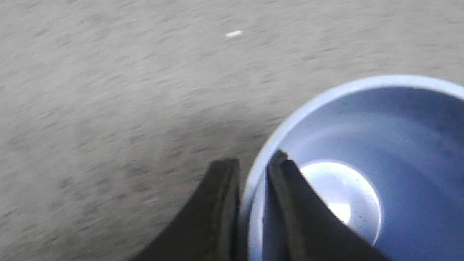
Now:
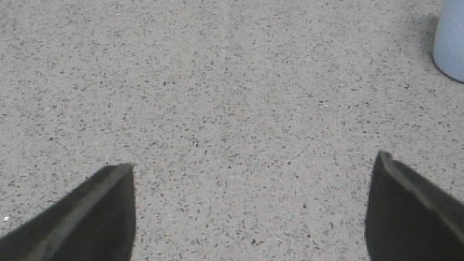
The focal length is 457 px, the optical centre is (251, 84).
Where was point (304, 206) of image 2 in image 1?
out of view
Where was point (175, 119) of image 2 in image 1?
out of view
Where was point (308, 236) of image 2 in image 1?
out of view
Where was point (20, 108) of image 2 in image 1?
out of view
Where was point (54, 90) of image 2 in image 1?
out of view
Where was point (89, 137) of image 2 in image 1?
out of view
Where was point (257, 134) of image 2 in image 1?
out of view
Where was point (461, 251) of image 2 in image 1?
on the gripper
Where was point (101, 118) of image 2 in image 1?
out of view
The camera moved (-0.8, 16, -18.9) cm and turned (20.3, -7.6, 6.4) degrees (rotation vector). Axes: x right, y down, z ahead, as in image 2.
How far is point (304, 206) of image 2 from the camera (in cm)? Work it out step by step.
In image 1: out of view, so can't triangulate
Depth ≈ 28.9 cm
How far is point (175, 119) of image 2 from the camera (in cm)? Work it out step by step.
In image 1: out of view, so can't triangulate
Depth ≈ 32.9 cm
